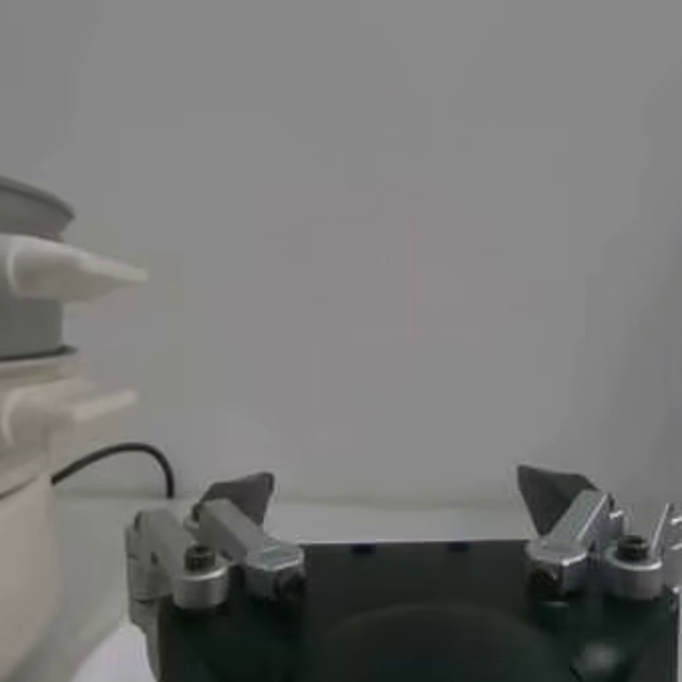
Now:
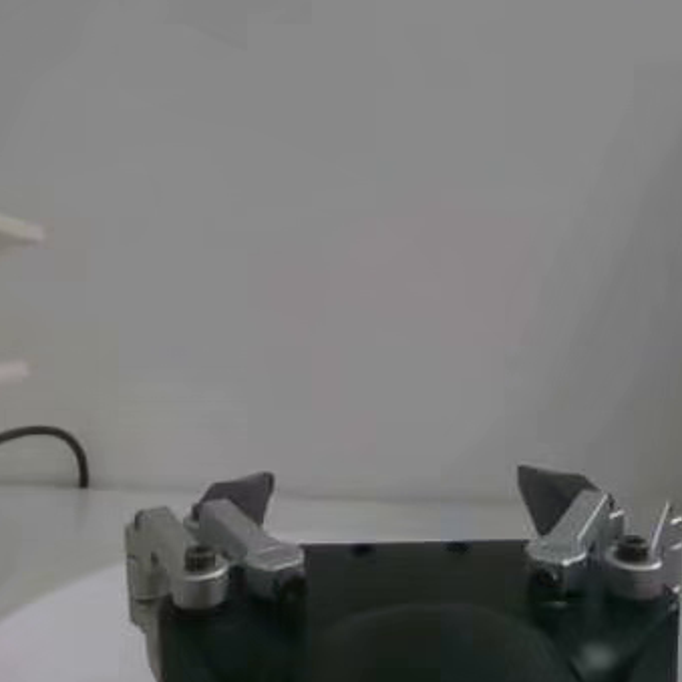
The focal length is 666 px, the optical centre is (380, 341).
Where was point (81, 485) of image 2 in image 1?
[168, 496]
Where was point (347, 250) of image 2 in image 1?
[408, 267]
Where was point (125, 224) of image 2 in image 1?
[201, 251]
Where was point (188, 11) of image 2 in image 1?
[252, 49]
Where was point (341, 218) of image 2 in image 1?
[401, 236]
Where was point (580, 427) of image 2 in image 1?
[643, 431]
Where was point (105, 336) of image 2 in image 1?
[185, 357]
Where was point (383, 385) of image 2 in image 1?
[447, 395]
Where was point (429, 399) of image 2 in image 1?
[492, 407]
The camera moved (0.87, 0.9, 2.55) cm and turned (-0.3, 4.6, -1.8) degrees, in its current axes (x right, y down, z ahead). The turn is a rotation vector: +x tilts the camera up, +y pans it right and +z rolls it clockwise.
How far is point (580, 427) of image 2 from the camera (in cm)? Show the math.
Same point in image 1: (643, 431)
Lens distortion: small
Without the rotation = (643, 431) rotated by (0.3, -4.6, 1.8) degrees = (580, 432)
Disparity in y = 432 − 427 = 5 px, too small to triangulate
Estimated depth ≈ 65.3 cm
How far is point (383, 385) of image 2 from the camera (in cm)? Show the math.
Same point in image 1: (447, 395)
Lens distortion: small
Without the rotation = (447, 395) rotated by (0.3, -4.6, 1.8) degrees = (392, 392)
Disparity in x = 392 − 383 = 9 px, too small to triangulate
Estimated depth ≈ 61.4 cm
